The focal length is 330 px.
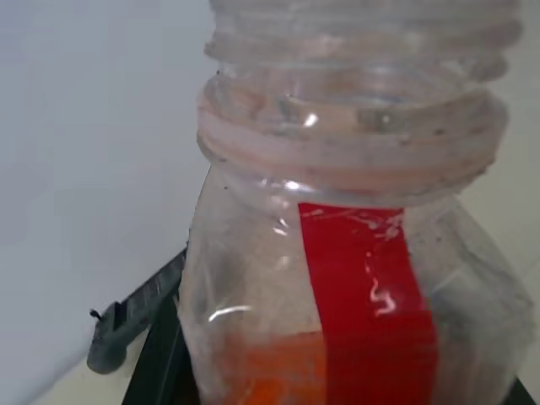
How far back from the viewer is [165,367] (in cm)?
5.9

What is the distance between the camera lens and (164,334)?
0.065 meters

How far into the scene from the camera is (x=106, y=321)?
440 mm

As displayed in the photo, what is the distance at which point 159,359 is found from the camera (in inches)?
2.40

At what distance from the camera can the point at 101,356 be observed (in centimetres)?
39.2

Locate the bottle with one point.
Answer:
[338, 279]

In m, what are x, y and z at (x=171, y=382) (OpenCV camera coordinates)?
(-0.018, 0.032, 0.059)

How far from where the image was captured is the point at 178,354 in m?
0.063

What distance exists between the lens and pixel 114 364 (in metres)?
0.387
